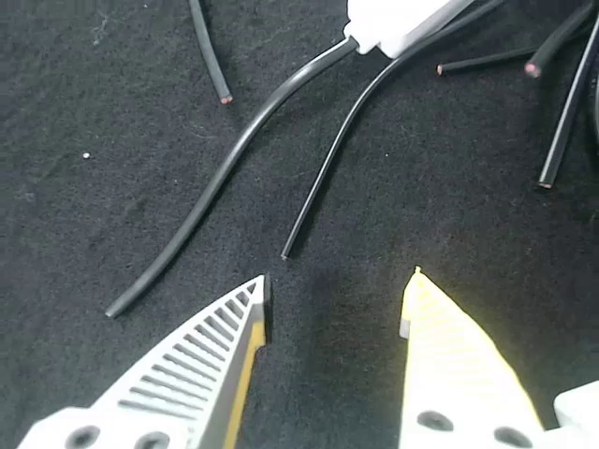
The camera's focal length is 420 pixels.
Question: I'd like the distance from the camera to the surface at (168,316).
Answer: 148 millimeters

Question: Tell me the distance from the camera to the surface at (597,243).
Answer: 139 millimeters

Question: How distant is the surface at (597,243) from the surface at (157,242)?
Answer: 147 millimeters

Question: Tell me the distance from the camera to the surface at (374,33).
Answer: 134 millimeters

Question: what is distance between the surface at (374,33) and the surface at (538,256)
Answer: 89 millimeters

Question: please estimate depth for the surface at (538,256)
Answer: 140 millimeters

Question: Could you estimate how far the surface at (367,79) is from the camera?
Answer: 146 millimeters

